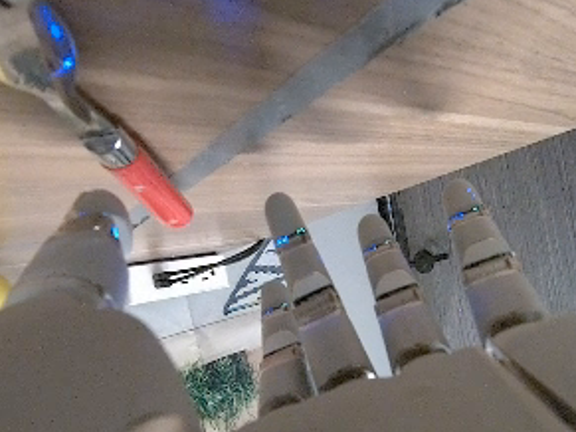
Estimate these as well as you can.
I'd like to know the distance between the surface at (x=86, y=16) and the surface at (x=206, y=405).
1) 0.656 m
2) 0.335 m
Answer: 1)
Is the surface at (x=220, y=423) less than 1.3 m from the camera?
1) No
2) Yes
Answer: 2)
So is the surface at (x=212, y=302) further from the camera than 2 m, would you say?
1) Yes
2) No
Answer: 2)
